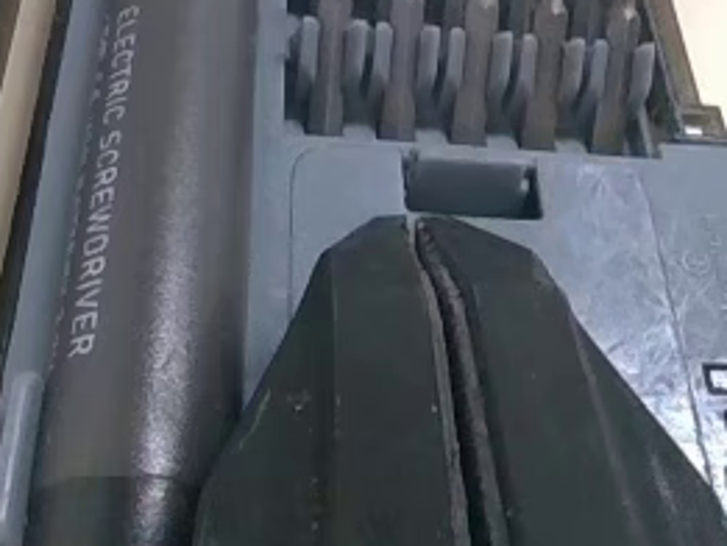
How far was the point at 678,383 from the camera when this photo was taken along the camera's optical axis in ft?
0.349

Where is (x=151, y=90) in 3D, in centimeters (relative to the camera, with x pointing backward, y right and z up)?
(-10.6, -2.1, 1.8)

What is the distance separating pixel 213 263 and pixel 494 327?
3.2 cm

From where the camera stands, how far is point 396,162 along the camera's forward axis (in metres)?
0.113

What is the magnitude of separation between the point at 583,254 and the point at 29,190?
0.055 meters

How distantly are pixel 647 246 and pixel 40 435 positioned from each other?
0.062 metres

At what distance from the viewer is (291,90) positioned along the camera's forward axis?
0.118 metres

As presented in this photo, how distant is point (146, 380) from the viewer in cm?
8.9

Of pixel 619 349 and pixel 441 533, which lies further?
pixel 619 349

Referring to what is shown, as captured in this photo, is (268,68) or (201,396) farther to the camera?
(268,68)

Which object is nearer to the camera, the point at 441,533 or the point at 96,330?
the point at 441,533

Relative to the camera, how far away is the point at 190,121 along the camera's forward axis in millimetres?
105

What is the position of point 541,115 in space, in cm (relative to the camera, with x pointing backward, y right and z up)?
(-12.1, 1.9, 1.7)

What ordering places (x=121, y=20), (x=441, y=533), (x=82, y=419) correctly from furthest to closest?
(x=121, y=20) → (x=82, y=419) → (x=441, y=533)

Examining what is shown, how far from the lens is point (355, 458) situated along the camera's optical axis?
6.5cm

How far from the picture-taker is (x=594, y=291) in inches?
4.34

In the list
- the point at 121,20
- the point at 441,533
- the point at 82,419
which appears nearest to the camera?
the point at 441,533

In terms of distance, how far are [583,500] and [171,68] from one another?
2.51 inches

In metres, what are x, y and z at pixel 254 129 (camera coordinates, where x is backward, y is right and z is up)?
(-0.112, -0.011, 0.015)

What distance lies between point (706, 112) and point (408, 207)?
0.128ft

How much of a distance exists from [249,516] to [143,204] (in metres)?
0.041

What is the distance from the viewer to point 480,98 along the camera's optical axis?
120 mm

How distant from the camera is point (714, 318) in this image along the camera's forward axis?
111 millimetres
